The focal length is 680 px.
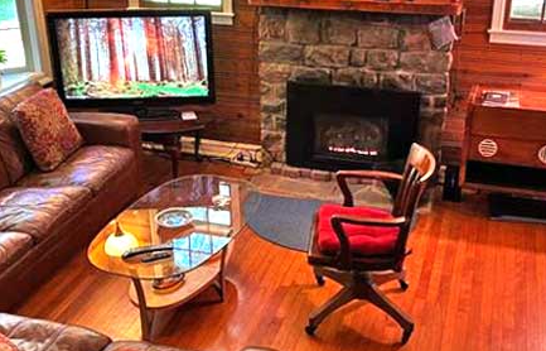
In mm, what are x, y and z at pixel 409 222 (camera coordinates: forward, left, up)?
(3070, -613, -213)

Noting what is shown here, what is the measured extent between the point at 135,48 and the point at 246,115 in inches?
40.1

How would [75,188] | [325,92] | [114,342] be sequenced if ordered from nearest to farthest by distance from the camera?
[114,342], [75,188], [325,92]

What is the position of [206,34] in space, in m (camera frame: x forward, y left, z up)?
(4.83, 0.47, 0.99)

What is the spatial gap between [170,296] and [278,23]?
2275 millimetres

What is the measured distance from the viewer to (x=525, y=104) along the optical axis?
426cm

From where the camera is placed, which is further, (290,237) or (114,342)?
(290,237)

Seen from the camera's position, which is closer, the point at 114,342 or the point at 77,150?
the point at 114,342

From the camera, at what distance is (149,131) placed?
466 cm

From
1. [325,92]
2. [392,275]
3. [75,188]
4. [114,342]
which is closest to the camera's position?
[114,342]

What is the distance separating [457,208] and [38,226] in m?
2.68

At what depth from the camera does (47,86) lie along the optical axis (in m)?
5.01

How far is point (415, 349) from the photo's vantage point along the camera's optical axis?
3.22 meters

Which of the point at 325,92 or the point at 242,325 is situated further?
the point at 325,92

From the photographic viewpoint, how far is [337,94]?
482cm

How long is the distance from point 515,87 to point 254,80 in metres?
1.90

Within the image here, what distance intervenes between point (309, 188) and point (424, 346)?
195cm

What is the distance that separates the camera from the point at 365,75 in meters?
4.75

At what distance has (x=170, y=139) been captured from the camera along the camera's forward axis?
479 centimetres

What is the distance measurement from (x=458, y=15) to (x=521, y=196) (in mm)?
1247

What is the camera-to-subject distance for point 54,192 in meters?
3.84

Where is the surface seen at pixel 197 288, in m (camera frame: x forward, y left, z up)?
(3.42, 0.38, -0.56)

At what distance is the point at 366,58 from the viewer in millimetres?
4708
